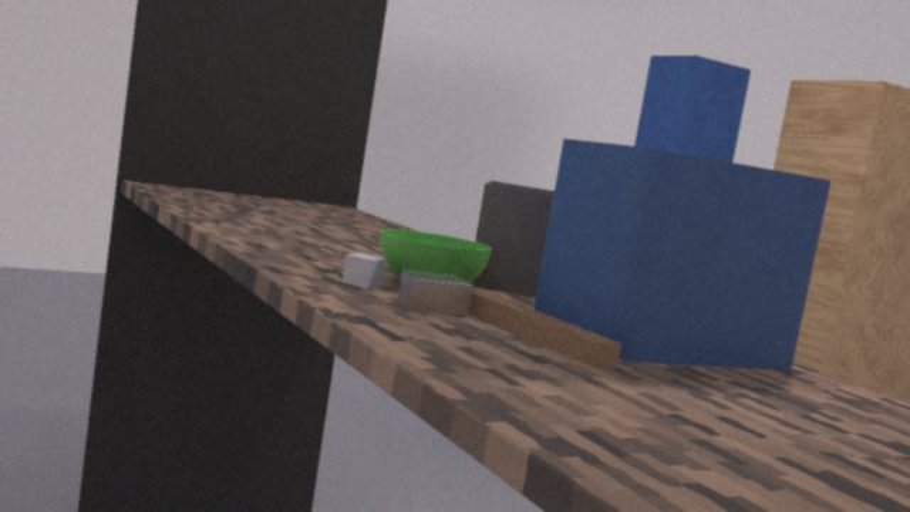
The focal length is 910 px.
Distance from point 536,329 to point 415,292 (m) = 0.15
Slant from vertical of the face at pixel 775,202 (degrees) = 0
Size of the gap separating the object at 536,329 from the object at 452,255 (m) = 0.07
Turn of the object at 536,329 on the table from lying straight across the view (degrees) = 58
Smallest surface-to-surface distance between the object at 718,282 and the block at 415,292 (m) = 0.09
